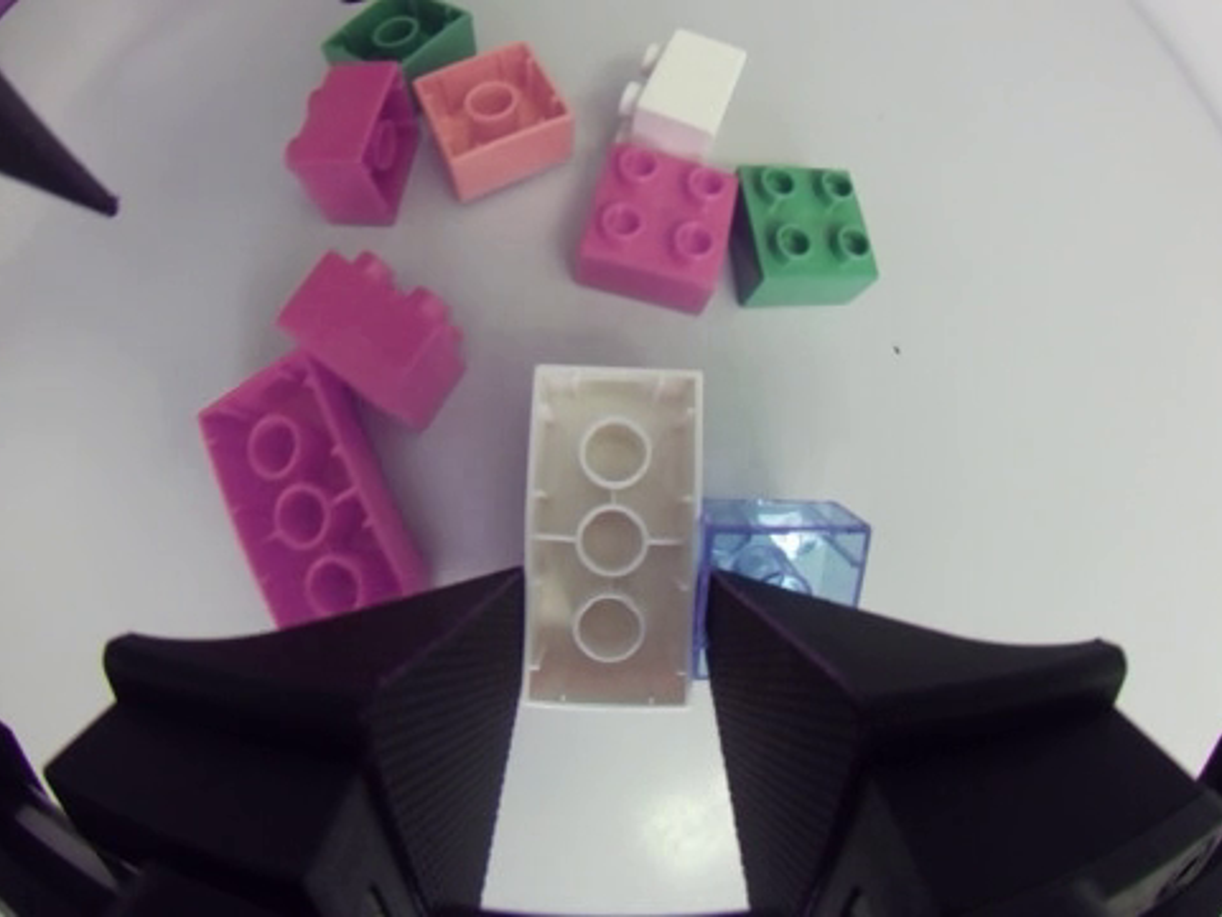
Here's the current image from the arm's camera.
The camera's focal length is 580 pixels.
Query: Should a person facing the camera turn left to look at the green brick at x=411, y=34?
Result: No
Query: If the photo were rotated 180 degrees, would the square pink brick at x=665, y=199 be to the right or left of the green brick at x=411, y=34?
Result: Left
